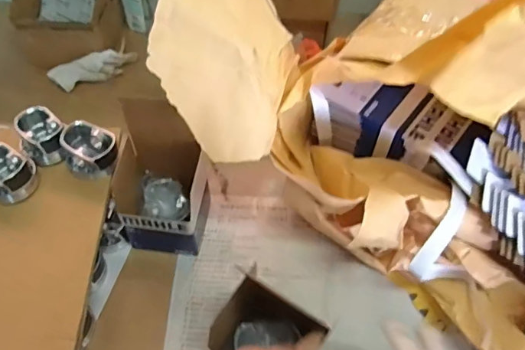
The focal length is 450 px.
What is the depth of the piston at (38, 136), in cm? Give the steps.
Opposite edges: (39, 106), (39, 167)
Real size ≈ 8.9 cm
Apparent size = 167 - 106 = 61 px
Distance = focal length · real size / apparent size = 450 · 8.9 / 61 = 65.7 cm
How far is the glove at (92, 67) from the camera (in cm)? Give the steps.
Opposite edges: (54, 84), (135, 54)
Real size ≈ 15.9 cm
Apparent size = √((135 - 54)² + (84 - 54)²) = 86 px
Distance = focal length · real size / apparent size = 450 · 15.9 / 86 = 83.2 cm
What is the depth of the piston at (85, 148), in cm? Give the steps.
Opposite edges: (60, 148), (118, 148)
Real size ≈ 8.3 cm
Apparent size = 118 - 60 = 58 px
Distance = focal length · real size / apparent size = 450 · 8.3 / 58 = 64.4 cm
